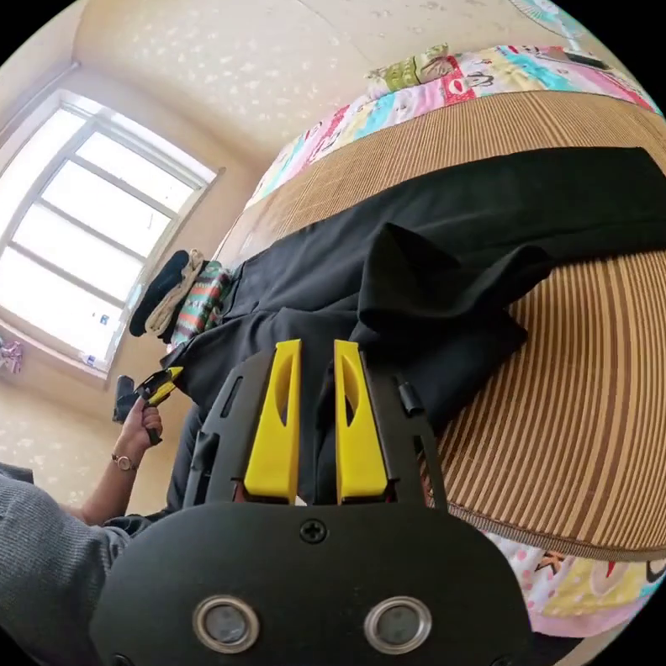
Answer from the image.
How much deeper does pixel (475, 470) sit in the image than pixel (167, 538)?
4.4 inches
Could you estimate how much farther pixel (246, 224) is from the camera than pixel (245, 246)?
5.5 inches
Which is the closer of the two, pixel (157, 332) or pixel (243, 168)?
pixel (157, 332)
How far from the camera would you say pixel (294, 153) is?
40.7 inches
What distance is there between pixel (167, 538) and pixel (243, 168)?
81.7 inches
